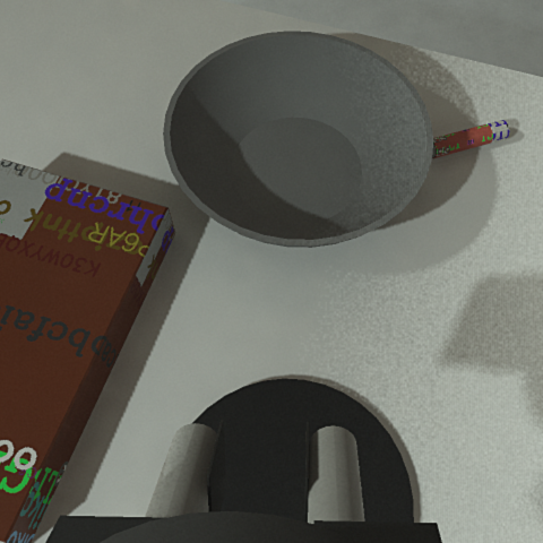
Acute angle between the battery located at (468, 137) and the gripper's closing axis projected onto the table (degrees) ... 21°
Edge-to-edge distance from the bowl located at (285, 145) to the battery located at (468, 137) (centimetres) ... 2.0cm
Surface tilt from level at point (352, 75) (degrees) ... 58°
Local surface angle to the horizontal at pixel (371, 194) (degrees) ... 40°
